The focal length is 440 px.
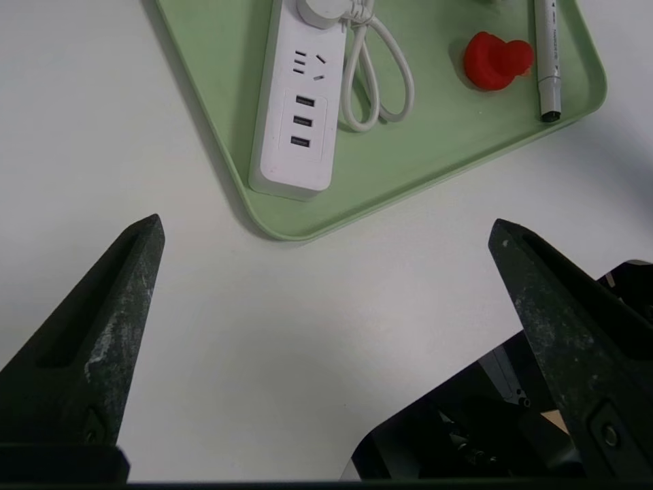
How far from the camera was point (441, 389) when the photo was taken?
0.417 m

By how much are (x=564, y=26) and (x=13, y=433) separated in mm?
523

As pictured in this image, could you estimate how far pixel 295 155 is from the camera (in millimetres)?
276

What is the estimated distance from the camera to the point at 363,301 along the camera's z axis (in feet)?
1.050

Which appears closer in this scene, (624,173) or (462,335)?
(462,335)

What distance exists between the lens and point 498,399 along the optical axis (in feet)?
1.394

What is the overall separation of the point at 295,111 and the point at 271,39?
0.056m

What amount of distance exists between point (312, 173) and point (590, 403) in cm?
21.3

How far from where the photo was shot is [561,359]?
0.318 ft

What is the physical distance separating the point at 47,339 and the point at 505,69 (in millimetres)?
379

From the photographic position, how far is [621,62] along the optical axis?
1.531ft

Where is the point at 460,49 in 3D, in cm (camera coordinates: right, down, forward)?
(11.4, -16.6, 38.2)

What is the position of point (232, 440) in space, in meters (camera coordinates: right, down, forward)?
(-0.059, 0.124, 0.272)

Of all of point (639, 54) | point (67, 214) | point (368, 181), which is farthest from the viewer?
point (639, 54)

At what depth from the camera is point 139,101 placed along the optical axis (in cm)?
27.5

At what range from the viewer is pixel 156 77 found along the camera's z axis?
28.1 centimetres

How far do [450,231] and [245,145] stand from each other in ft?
0.575

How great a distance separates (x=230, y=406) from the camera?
0.274 metres

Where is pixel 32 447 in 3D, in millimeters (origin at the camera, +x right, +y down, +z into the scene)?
(-41, 28, 57)

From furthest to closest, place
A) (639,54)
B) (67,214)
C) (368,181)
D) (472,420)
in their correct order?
(639,54) > (472,420) > (368,181) > (67,214)

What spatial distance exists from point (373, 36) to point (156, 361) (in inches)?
11.31

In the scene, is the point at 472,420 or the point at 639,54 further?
the point at 639,54

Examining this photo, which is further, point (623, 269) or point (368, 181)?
point (623, 269)
